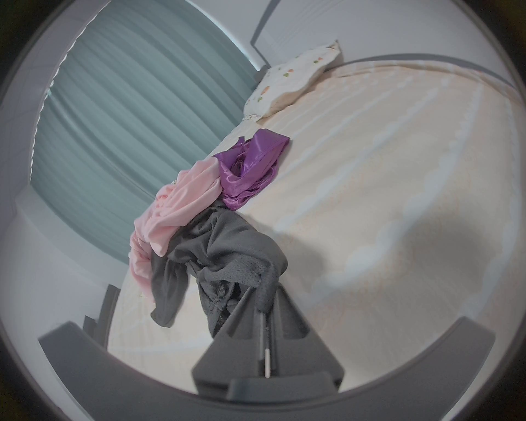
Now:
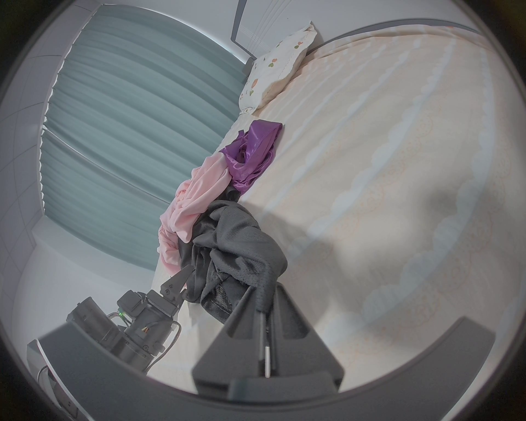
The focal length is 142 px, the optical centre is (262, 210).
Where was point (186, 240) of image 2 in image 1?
[160, 254]
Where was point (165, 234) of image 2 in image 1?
[137, 242]
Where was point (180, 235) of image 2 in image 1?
[154, 247]
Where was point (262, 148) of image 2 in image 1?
[263, 162]
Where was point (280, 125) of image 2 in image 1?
[288, 139]
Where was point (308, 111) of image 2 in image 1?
[322, 130]
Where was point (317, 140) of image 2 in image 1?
[333, 166]
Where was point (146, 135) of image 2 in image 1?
[145, 123]
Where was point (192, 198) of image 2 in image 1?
[173, 207]
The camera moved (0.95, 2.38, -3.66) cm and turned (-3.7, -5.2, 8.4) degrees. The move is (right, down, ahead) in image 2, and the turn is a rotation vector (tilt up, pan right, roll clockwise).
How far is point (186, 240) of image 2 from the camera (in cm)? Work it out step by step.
Same point in image 1: (160, 254)
Lens distortion: too large to triangulate
Estimated depth ≈ 26.0 cm
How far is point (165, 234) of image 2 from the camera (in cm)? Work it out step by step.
Same point in image 1: (137, 242)
Lens distortion: too large to triangulate
Estimated depth ≈ 26.5 cm
